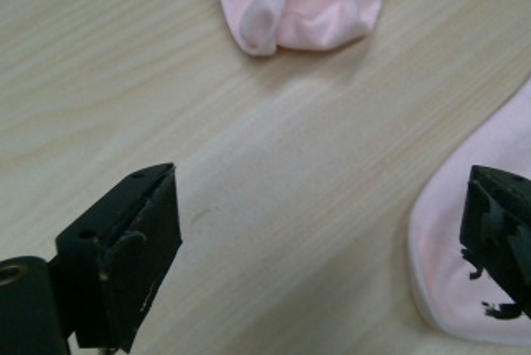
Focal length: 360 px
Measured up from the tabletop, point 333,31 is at 0.7 inches.
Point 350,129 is 0.0 inches above the tabletop.
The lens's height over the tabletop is 5.6 inches.
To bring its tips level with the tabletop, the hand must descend 1.3 inches.
